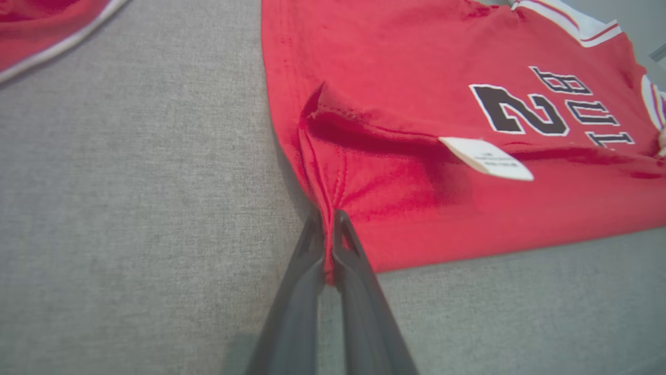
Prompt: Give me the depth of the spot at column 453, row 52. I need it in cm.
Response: 19.1cm

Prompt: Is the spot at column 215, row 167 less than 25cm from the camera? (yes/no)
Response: yes

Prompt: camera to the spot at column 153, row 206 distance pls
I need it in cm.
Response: 10.0cm

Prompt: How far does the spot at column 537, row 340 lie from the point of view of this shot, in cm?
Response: 12.4cm

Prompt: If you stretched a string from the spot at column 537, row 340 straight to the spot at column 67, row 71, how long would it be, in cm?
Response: 26.7cm

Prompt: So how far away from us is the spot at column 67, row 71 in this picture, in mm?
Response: 115mm

